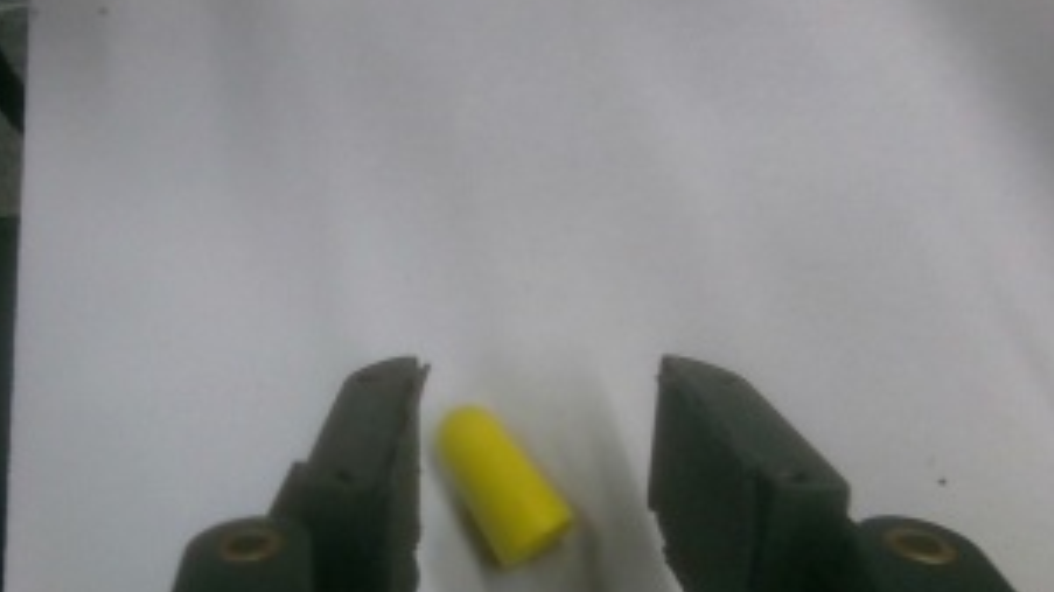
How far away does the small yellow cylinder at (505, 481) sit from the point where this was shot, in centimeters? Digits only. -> 11.4
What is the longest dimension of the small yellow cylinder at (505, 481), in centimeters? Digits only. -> 2.6
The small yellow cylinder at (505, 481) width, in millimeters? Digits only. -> 11
